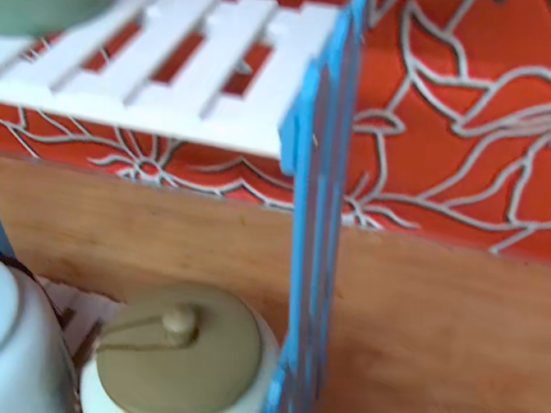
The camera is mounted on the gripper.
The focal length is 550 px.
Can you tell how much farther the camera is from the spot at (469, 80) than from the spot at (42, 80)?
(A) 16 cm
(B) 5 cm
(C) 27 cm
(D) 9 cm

C

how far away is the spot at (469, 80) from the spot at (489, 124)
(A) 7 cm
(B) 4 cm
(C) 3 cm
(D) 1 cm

B

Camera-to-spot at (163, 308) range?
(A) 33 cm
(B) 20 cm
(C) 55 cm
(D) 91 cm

A

